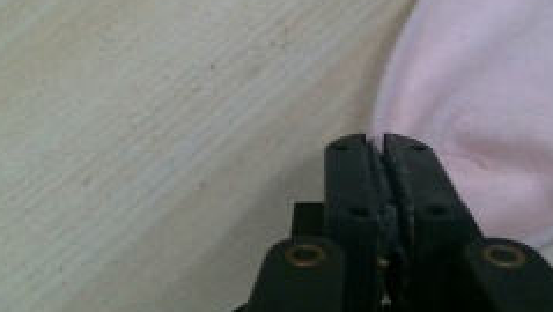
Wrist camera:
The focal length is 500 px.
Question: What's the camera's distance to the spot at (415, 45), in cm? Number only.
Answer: 10.7

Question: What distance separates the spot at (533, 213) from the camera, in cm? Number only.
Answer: 9.5

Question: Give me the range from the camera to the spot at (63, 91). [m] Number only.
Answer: 0.123

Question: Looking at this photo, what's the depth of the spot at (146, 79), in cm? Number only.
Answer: 12.3

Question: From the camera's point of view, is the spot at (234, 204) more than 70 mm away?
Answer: yes

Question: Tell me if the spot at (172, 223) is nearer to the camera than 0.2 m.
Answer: yes

